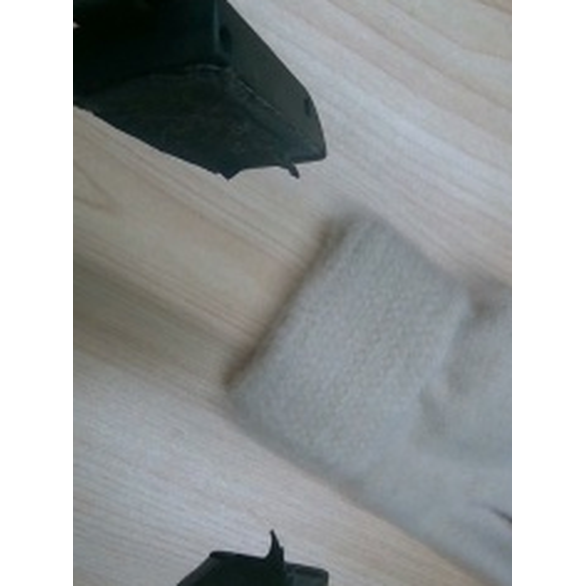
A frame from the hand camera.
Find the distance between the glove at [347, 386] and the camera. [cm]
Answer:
Roughly 16.5 cm
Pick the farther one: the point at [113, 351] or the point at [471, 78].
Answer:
The point at [471, 78]
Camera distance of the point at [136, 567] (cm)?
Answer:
Roughly 16.4 cm
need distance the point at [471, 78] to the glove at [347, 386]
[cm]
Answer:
Roughly 11.6 cm
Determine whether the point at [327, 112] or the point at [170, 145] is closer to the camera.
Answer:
The point at [170, 145]
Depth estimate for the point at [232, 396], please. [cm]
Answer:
Roughly 16.0 cm
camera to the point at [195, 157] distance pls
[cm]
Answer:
Roughly 9.6 cm
